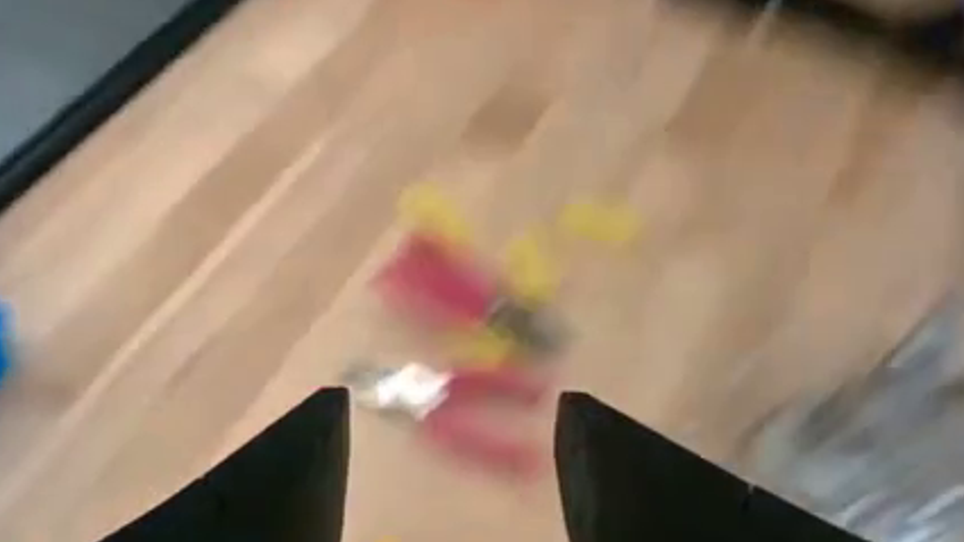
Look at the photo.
The forward offset of the supplies at pixel (477, 298) from the gripper's fingertips along the gripper's pointing direction is 0.39 metres.
To line up with the supplies at pixel (477, 298), the gripper must shift right.
